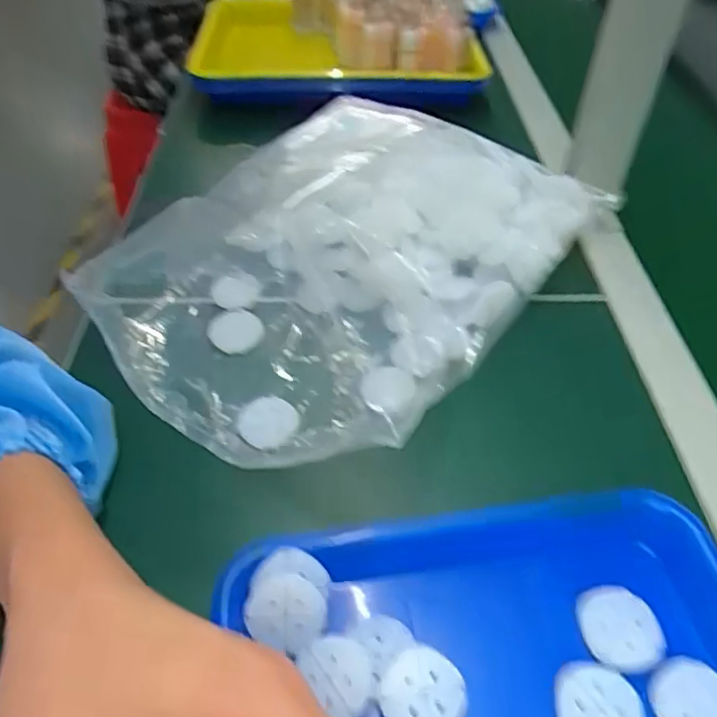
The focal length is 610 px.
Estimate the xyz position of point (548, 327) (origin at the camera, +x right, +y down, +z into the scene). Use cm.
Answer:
(14.7, -2.4, 47.3)

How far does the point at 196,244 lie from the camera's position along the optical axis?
504 mm

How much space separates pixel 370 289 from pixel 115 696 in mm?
344

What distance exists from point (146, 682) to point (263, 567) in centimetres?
12.5

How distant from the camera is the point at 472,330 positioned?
16.91 inches

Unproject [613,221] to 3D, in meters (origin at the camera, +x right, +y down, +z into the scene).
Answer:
(0.224, -0.121, 0.537)

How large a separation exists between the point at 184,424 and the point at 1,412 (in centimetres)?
11.6

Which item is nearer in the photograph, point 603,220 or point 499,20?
point 603,220

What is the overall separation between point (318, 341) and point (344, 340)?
1.9 centimetres

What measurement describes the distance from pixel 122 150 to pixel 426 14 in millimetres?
945

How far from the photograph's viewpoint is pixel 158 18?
1.17 m

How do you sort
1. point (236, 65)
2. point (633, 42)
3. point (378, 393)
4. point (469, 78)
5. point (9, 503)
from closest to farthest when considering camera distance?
1. point (9, 503)
2. point (378, 393)
3. point (633, 42)
4. point (469, 78)
5. point (236, 65)

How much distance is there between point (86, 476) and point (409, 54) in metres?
0.69

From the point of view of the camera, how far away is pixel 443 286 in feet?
1.50

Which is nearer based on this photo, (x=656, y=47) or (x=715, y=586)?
(x=715, y=586)

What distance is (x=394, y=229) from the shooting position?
1.582ft

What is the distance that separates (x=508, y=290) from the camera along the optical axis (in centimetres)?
43.0

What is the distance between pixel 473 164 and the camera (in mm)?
483

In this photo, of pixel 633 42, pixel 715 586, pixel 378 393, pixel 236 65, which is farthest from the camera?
pixel 236 65

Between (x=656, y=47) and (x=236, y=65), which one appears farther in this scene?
(x=236, y=65)

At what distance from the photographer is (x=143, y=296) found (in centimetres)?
47.8

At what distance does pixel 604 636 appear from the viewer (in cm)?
28.9

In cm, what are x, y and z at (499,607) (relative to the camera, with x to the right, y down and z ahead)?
(7.0, 12.3, 30.2)
